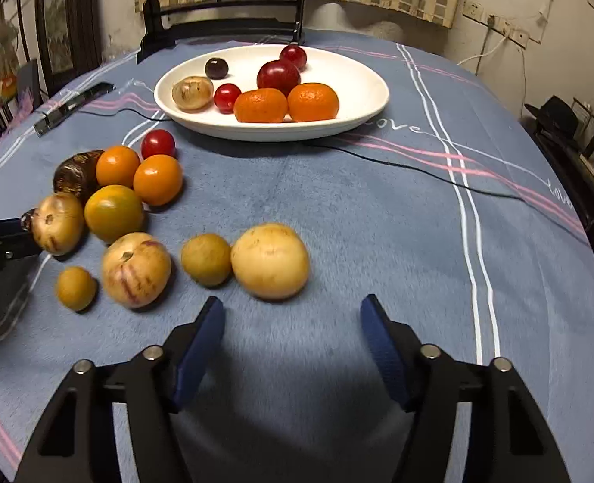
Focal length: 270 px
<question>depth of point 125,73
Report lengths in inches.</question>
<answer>13.7</answer>
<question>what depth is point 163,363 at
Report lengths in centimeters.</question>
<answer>6.9</answer>
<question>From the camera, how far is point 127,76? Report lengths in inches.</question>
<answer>13.2</answer>
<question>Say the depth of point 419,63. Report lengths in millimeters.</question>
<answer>389</answer>
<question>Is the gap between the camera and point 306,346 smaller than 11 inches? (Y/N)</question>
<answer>Y.</answer>
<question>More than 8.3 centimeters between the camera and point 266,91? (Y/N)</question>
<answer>Y.</answer>
